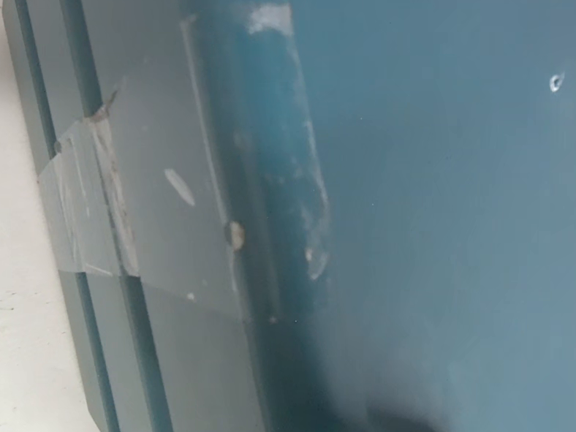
Of the surface at <437, 104> and the surface at <311, 80>, the one nearer the lens is the surface at <311, 80>.
Of the surface at <56, 417> and the surface at <335, 32>, the one nearer the lens is the surface at <335, 32>.
Of the surface at <487, 276> and the surface at <187, 237>, the one nearer the lens is the surface at <187, 237>.
The surface at <384, 411> sits 9.7 centimetres from the camera.
The actual distance between the surface at <335, 32> and the surface at <311, 80> is close to 1.5 centimetres.
